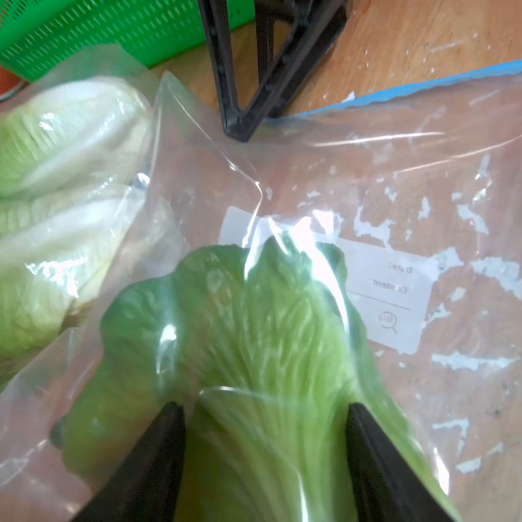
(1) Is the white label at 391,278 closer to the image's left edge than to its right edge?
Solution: no
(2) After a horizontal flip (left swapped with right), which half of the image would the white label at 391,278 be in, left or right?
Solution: left
